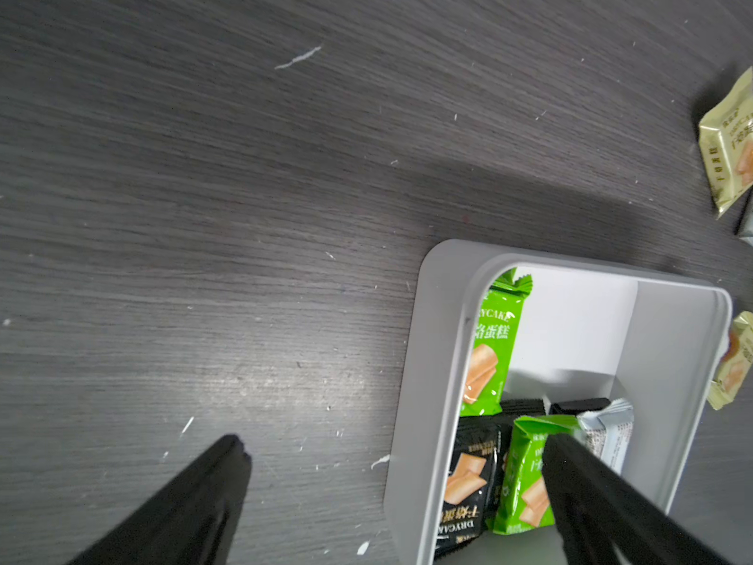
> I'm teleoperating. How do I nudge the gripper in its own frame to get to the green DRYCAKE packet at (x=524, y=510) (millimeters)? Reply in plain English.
88 millimeters to the right, 123 millimeters down and 53 millimeters forward, relative to the hand.
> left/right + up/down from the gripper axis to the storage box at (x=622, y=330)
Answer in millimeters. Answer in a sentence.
Aligning the claw with the storage box at (x=622, y=330) in the tool frame takes 185 millimeters to the right and 58 millimeters down.
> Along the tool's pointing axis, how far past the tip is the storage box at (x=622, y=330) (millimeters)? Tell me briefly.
The storage box at (x=622, y=330): 140 millimeters.
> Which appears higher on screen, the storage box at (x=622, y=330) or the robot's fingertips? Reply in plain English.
In the frame, the storage box at (x=622, y=330) appears higher than the robot's fingertips.
